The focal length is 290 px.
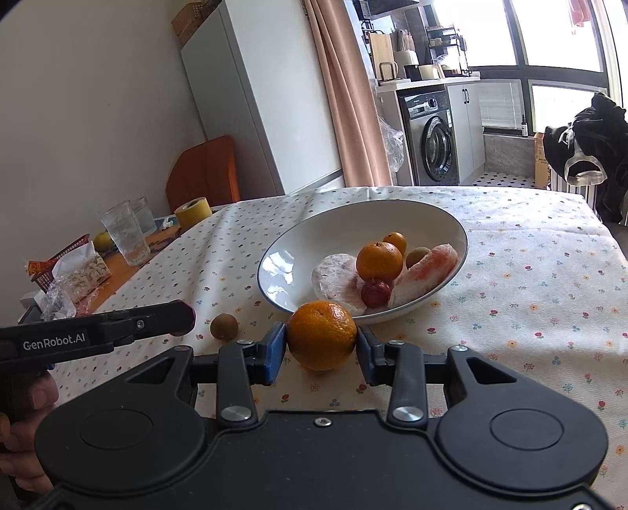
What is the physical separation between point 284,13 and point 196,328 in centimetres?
121.0

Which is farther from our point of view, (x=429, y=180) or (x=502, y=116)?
(x=502, y=116)

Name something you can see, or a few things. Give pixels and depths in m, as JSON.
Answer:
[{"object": "bowl", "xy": [275, 259], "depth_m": 0.312}, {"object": "flowered worktop", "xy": [530, 283], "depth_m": 0.219}]

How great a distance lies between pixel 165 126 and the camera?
3.872 ft

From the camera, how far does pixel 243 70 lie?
864 millimetres

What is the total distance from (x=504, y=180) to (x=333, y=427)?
8.880 ft

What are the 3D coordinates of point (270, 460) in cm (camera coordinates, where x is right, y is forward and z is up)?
(-0.9, 4.3, -3.7)

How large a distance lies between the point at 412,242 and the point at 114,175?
1.361 metres

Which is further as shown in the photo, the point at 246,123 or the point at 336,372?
the point at 246,123

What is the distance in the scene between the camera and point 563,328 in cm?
16.8

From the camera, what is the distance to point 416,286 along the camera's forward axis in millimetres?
218

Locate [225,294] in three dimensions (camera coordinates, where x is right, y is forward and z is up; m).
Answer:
(-0.117, 0.340, -0.043)

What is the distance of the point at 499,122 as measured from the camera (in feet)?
6.975

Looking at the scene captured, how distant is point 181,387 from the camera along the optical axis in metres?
0.067

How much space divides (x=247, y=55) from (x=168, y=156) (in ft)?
2.199

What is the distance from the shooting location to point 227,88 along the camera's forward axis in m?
0.984

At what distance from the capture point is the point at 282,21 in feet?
2.861

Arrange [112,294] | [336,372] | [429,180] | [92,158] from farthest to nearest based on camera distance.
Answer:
[429,180] → [92,158] → [112,294] → [336,372]
